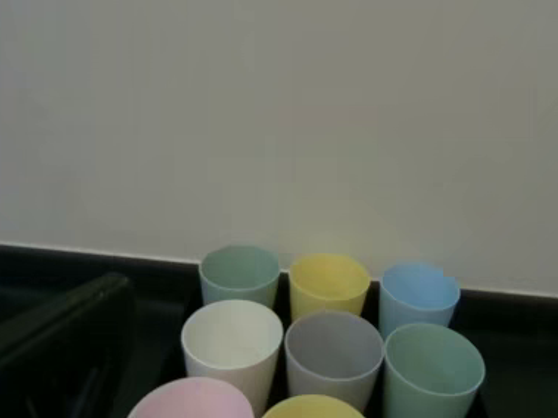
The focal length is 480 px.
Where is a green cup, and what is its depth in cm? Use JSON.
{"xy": [435, 370], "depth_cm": 38.9}
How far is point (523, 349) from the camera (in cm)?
51.2
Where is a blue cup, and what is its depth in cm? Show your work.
Pixel: (426, 292)
Opposite edges: (380, 300), (457, 300)
Span in the image = 457 − 380 = 77 px
Real span ≈ 7.4 cm
Distance from the camera = focal length × real span / span in the image = 480 × 7.4 / 77 = 46.1 cm
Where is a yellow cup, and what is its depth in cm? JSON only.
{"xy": [330, 280], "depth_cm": 46.6}
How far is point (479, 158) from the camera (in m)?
0.465
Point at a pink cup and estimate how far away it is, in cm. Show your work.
Pixel: (196, 402)
Opposite edges: (137, 403), (248, 403)
Span in the image = 248 − 137 = 111 px
Real span ≈ 6.9 cm
Distance from the camera = focal length × real span / span in the image = 480 × 6.9 / 111 = 29.8 cm
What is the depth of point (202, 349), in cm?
36.9
